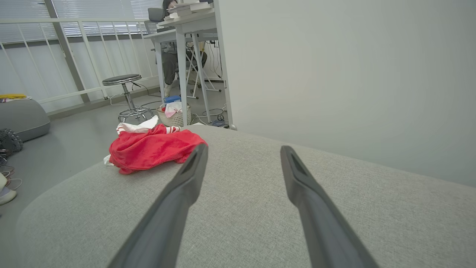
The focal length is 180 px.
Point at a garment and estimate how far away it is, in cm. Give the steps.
Position in the image: (148, 149)
Edge pixels: (111, 155), (200, 137)
Size in the image = sqrt((200 - 111)^2 + (155 - 137)^2) = 91 px
Real size ≈ 19.0 cm
Distance = focal length * real size / size in the image = 180 * 19.0 / 91 = 37.6 cm
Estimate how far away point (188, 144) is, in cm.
42.3
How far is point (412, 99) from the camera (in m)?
0.445
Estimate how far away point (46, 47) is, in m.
2.050
